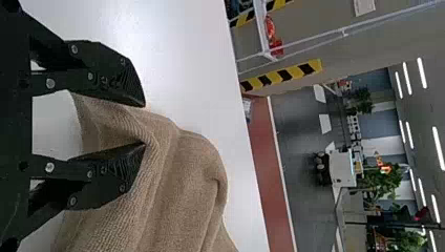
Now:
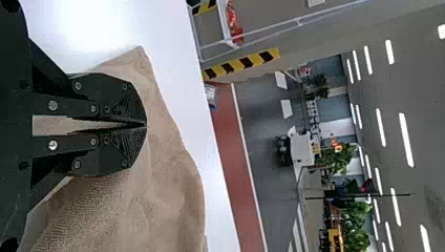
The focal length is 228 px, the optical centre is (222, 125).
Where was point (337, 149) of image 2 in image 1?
[384, 170]
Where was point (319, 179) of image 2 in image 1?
[361, 201]
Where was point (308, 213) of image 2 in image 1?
[347, 239]
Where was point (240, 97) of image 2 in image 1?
[277, 110]
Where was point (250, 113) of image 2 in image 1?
[286, 128]
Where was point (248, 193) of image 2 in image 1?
[282, 213]
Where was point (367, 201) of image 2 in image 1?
[421, 232]
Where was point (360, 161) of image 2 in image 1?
[411, 184]
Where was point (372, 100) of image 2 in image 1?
[426, 117]
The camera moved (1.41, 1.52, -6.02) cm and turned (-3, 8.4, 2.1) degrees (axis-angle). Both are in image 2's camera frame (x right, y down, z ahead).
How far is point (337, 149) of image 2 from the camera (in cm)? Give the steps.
Match in image 1: (384, 170)
Lens distortion: small
Without the rotation = (384, 170) rotated by (3, -8.4, -2.1) degrees = (338, 150)
Parallax in x = 338 - 337 = 1 px, too small to triangulate
Depth by eye: about 836.2 cm
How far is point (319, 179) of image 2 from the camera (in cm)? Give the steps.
Match in image 1: (361, 201)
Lens distortion: small
Without the rotation = (361, 201) rotated by (3, -8.4, -2.1) degrees = (319, 179)
Parallax in x = 319 - 319 = 0 px, too small to triangulate
Depth by eye: about 873.1 cm
